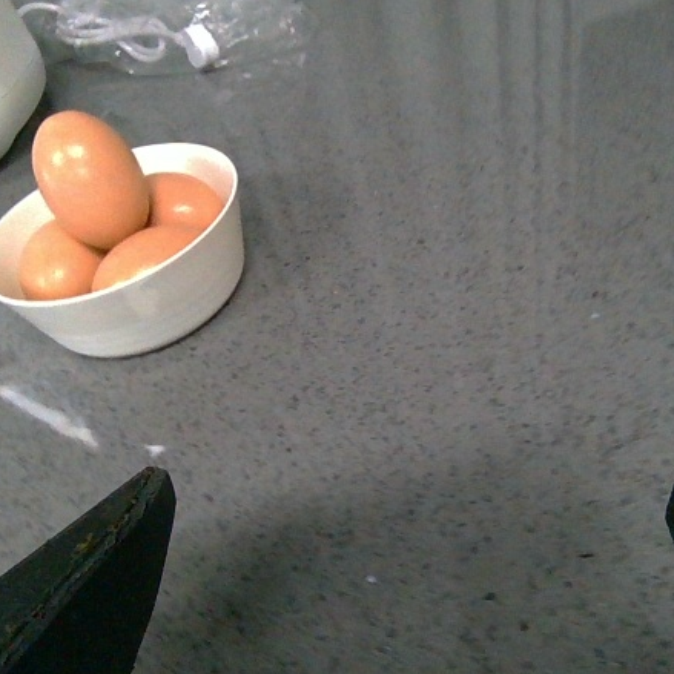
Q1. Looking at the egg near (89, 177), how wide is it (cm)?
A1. 4.1 cm.

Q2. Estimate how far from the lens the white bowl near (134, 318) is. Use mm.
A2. 246 mm.

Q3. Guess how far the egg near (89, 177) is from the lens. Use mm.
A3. 247 mm.

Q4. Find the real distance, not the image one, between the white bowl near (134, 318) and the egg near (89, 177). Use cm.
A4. 6.1 cm.

